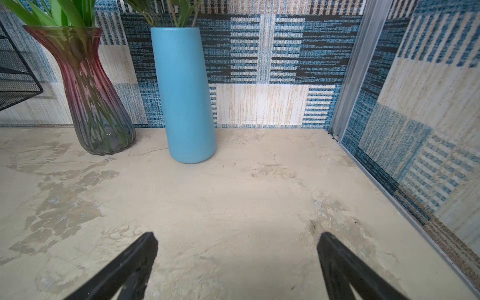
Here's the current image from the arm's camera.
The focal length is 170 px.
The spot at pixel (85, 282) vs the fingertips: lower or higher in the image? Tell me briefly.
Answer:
The spot at pixel (85, 282) is lower in the image.
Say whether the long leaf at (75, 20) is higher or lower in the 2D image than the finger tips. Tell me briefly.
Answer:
The long leaf at (75, 20) is higher in the 2D image.
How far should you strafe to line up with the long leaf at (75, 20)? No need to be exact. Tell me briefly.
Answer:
26 centimeters left.
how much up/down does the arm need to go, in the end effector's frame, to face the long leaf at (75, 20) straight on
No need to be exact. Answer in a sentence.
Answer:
You need 14 centimeters up.
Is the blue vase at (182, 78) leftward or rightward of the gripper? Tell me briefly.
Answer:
Left for the blue vase at (182, 78).
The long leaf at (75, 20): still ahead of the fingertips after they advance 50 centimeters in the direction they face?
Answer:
No
